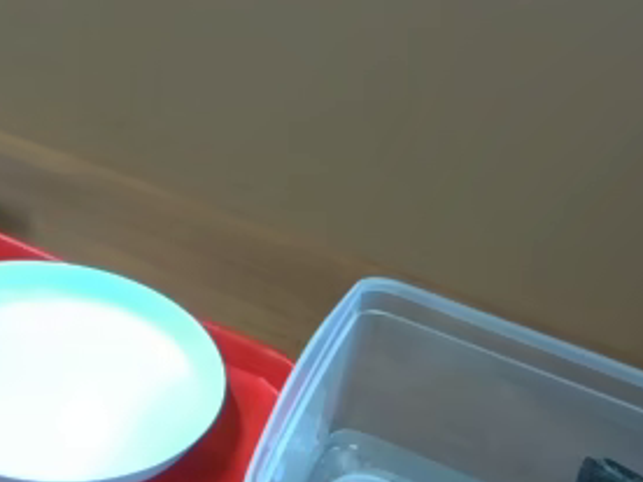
**Question:** Is the spot at 64,322 less than 300 mm away from where the picture was taken?
**Answer:** no

**Question:** how far is it the spot at 36,357 to the spot at 64,322
**Answer:** about 36 mm

**Question:** closer to camera: the spot at 252,471 or the spot at 269,94?
**Answer:** the spot at 252,471

**Question:** how far away is the spot at 269,94 from the spot at 252,471
**Answer:** about 422 mm

**Question:** Estimate depth: the spot at 590,282.
**Answer:** about 592 mm

**Question:** Guess how far the spot at 36,357 is from the lens.
**Answer:** about 399 mm

